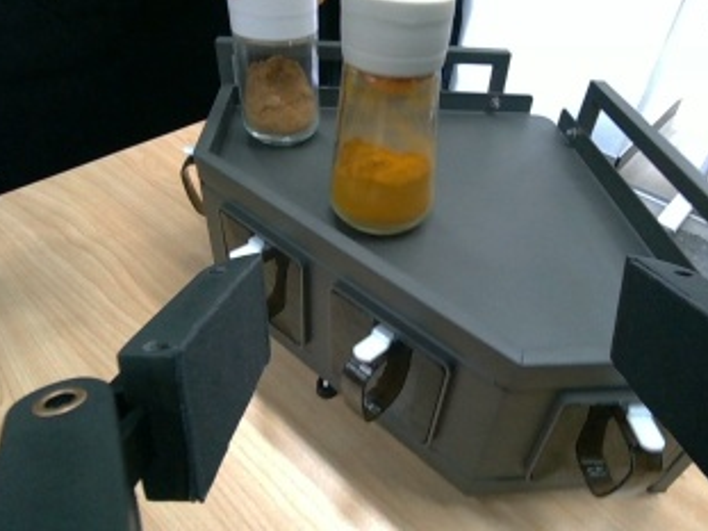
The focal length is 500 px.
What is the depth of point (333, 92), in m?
0.41
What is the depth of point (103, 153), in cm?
123.9
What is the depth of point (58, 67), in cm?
106.8
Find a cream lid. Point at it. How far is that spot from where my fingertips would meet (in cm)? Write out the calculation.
Where the fingertips would meet: pixel (437, 287), depth ≈ 11.2 cm
Cream lid: pixel (397, 14), depth ≈ 21.1 cm
Ahead = object depth - fingertip depth = 21.1 - 11.2 = 9.9 cm
Right of the fingertips ≈ -0.9 cm
Down from the fingertips ≈ -11.0 cm
Total distance = √(ahead² + right² + down²) = √(9.9² + (-0.9)² + (-11.0)²) = 14.8 cm
